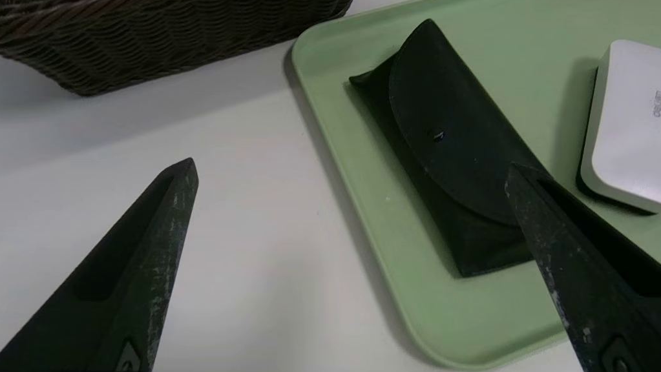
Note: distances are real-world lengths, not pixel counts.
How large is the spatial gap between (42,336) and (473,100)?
0.25 metres

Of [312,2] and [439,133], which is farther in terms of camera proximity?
[312,2]

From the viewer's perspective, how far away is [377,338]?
0.23m

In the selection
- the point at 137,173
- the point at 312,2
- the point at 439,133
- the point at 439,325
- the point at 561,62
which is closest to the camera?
the point at 439,325

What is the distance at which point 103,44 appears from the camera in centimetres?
26.0

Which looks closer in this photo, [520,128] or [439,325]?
[439,325]

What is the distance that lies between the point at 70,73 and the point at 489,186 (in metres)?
0.28

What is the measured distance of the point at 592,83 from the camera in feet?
1.05

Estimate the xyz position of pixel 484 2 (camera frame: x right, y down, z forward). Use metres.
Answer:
(0.133, -0.158, 0.362)

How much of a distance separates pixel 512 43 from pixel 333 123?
16.6 cm

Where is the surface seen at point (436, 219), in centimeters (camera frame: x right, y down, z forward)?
(6.4, 2.0, 25.5)

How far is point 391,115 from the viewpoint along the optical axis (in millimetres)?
276

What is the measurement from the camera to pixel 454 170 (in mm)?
248

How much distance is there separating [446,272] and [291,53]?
20.7 cm

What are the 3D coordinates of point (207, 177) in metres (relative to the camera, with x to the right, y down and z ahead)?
(-0.084, -0.005, 0.282)

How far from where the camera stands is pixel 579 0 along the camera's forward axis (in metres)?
0.36

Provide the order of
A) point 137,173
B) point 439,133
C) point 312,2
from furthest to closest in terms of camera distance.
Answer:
point 312,2
point 137,173
point 439,133

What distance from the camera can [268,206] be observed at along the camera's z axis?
0.27m

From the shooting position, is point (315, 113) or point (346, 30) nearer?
point (315, 113)

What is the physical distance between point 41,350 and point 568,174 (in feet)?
0.99

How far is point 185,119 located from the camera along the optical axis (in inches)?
11.99

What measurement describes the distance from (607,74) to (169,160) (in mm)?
306

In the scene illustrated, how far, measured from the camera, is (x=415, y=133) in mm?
262
